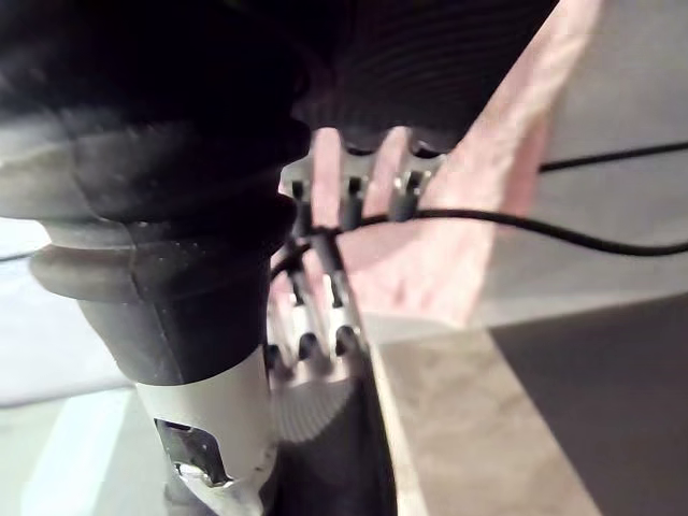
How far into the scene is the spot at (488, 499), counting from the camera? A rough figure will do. 12 inches
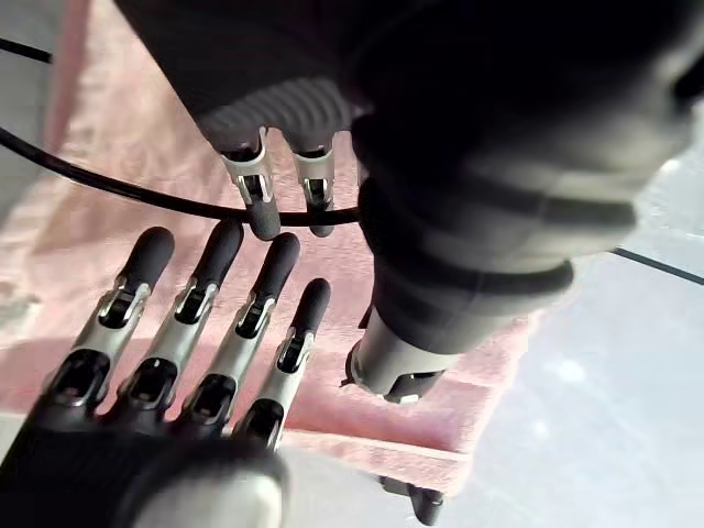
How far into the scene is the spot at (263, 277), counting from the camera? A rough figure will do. 6 inches
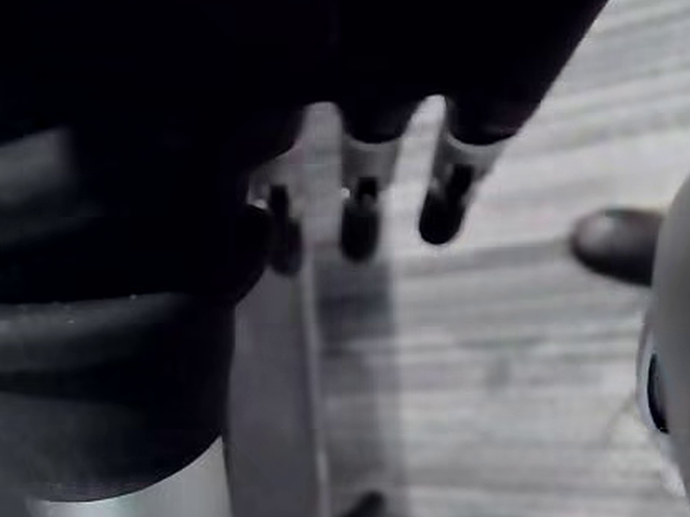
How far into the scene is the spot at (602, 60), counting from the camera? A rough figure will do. 21 inches
